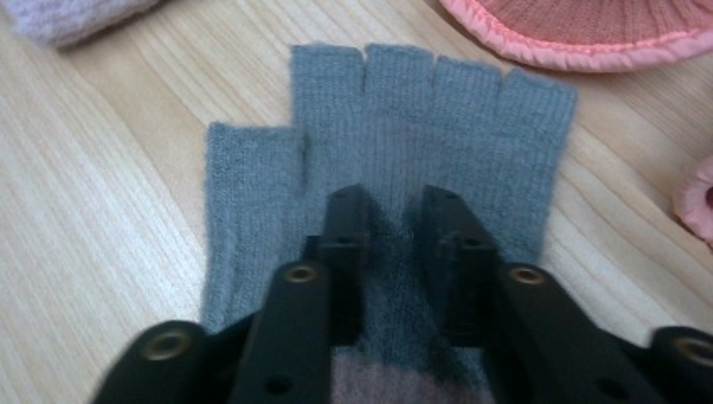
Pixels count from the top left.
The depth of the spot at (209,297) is 98 millimetres.
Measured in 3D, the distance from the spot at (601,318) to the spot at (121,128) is 169 millimetres.
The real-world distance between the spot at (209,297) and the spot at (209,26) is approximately 106 millimetres.
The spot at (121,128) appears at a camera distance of 129 millimetres.
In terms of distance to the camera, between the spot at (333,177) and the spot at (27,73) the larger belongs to the spot at (27,73).
